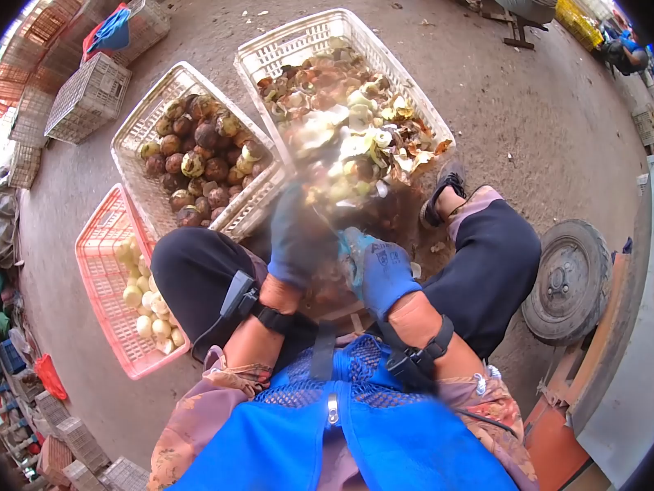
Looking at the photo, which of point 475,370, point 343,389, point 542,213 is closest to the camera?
point 343,389

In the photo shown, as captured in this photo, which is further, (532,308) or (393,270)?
(532,308)

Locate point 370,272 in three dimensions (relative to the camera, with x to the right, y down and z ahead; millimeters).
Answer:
(55, 33, 309)

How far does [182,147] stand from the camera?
638 mm

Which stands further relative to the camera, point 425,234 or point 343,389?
point 425,234

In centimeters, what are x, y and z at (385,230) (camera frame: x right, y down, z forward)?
(17.2, -4.5, 72.8)

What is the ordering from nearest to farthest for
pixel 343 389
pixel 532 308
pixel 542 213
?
1. pixel 343 389
2. pixel 532 308
3. pixel 542 213

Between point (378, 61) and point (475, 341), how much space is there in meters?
0.639

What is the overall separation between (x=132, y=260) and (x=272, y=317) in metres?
0.764

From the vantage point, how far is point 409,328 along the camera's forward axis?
29.1 cm

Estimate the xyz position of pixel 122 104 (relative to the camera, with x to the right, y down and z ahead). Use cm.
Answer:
(-99.5, -70.2, 77.2)

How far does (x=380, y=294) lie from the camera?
0.304m

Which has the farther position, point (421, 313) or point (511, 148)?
point (511, 148)

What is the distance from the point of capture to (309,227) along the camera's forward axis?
338 millimetres

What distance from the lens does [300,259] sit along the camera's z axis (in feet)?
1.126

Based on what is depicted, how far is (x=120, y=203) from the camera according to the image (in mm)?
570

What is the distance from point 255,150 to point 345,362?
541 mm

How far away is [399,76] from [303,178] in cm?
33.3

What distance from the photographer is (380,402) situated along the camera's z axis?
212 millimetres

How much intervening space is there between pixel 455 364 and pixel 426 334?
2.42 inches

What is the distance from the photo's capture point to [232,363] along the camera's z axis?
12.13 inches

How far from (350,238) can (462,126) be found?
678mm

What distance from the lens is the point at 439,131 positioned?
0.458 meters
